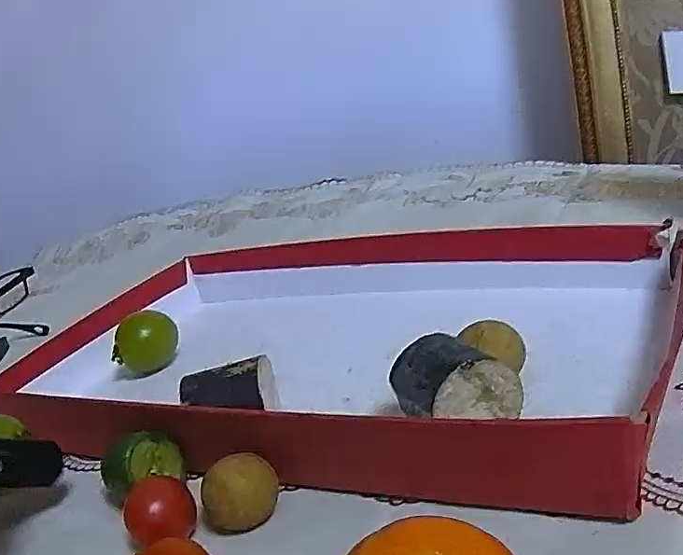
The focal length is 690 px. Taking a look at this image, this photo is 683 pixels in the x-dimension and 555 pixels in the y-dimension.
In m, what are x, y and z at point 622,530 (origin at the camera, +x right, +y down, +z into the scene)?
(0.080, 0.070, 0.177)

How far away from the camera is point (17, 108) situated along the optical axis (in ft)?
4.142

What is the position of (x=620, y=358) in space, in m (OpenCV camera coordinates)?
(0.116, 0.031, 0.275)

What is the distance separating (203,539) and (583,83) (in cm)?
84.0

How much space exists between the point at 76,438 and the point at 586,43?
819 mm

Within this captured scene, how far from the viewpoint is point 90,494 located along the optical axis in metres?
0.267

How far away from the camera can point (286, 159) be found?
1.153 meters

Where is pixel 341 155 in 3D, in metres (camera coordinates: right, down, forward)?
(-0.004, -0.200, 1.126)

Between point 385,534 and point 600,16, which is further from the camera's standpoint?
point 600,16

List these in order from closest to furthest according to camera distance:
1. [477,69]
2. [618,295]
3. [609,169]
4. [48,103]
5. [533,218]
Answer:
[618,295]
[533,218]
[609,169]
[477,69]
[48,103]

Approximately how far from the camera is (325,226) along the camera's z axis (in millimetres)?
612

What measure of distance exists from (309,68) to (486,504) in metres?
0.990

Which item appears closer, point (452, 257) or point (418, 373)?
point (418, 373)

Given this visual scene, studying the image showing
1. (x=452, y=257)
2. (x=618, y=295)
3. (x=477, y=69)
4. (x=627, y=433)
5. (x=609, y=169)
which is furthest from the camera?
(x=477, y=69)

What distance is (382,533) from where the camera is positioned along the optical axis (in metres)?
0.128

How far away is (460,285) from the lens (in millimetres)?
382

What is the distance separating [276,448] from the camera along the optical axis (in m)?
0.228

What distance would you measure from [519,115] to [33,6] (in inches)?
36.12

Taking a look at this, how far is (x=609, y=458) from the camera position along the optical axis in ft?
0.576

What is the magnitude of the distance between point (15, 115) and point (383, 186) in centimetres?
89.6

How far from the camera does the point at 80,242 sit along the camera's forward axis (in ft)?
2.941

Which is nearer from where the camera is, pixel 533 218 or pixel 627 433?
pixel 627 433
